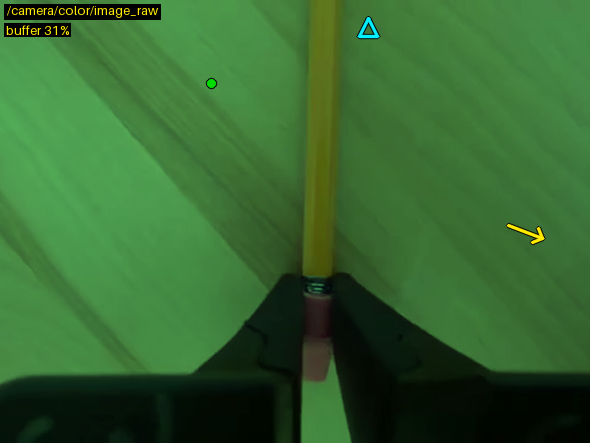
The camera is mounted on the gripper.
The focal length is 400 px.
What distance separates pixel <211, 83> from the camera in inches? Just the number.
3.4
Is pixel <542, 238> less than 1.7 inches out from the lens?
No
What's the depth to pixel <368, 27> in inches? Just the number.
3.4
